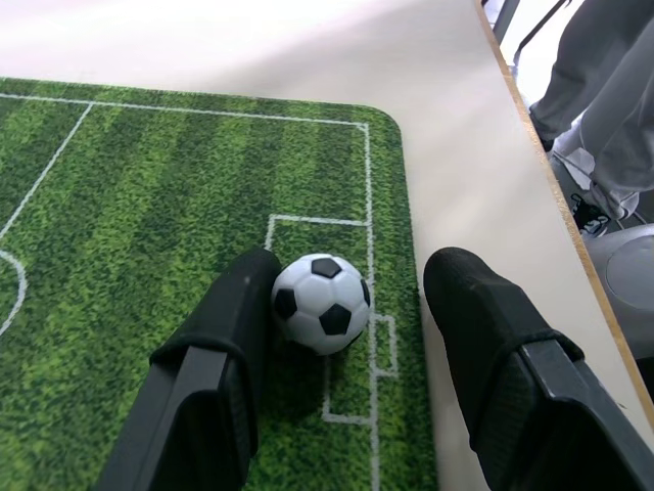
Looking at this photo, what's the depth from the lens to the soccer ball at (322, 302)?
8.6 cm
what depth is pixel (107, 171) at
13.9 cm
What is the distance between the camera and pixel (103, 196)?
13.2 cm
